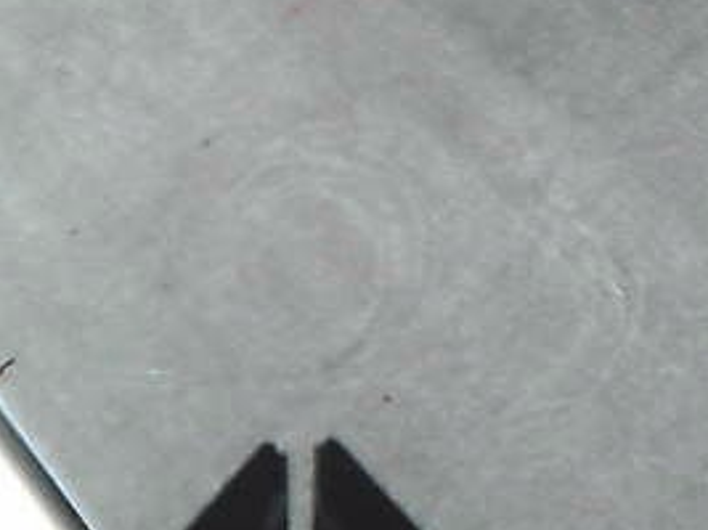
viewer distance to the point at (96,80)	375 mm
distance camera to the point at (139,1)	380 mm
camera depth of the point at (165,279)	350 mm
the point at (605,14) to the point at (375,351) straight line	116 mm
